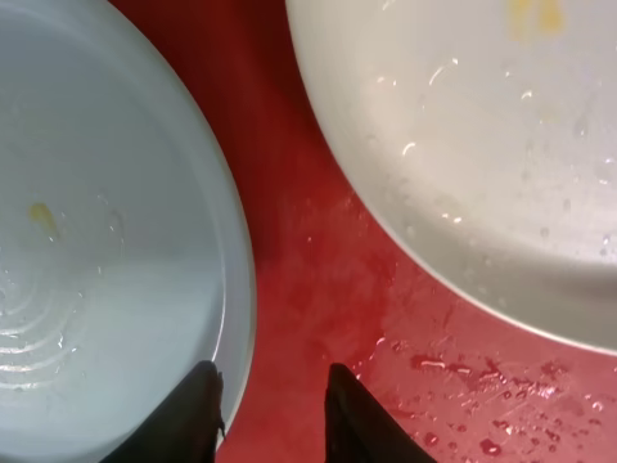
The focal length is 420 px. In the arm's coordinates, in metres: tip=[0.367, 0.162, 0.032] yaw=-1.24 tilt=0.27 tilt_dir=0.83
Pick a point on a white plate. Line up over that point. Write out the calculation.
White plate: at (28, 107)
Spot straight below the gripper: (285, 317)
Gap right in the picture ~ -0.074 m
Gap up in the picture ~ 0.065 m
Picture right, in the arm's axes = (cos(yaw), sin(yaw)) = (cos(-1.24), sin(-1.24)) = (0.325, -0.946)
Picture up, in the arm's axes = (-sin(yaw), cos(yaw)) = (0.946, 0.325)
Move = gap right * picture right + gap up * picture up = -0.074 * (0.325, -0.946) + 0.065 * (0.946, 0.325) = (0.037, 0.091) m
Target = tip + move = (0.367, 0.162) + (0.037, 0.091) = (0.404, 0.253) m
Length of the move = sqrt(0.037**2 + 0.091**2) = 0.098 m
Lined up already (within 0.02 m)? 0.098 >= 0.02, so no
